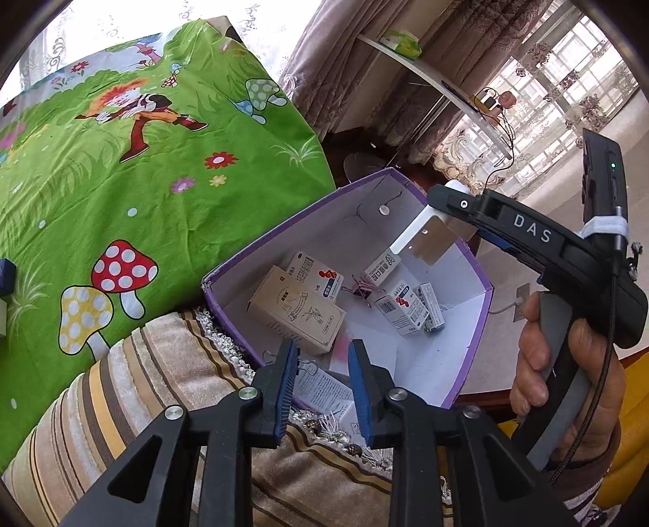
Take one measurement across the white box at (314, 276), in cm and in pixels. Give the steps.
Actual size: about 6.7 cm
Edge pixels: (291, 262), (339, 291)
Apparent size = sqrt((339 - 291)^2 + (291 - 262)^2) = 56 px
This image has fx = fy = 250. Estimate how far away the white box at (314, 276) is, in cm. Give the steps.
Distance = focal length * actual size / apparent size = 250 * 6.7 / 56 = 29.9 cm
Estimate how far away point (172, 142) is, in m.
0.219
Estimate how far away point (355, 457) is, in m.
0.117
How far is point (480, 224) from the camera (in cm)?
11.1
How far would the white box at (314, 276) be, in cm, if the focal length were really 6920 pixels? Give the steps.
Distance = focal length * actual size / apparent size = 6920 * 6.7 / 56 = 827.9 cm
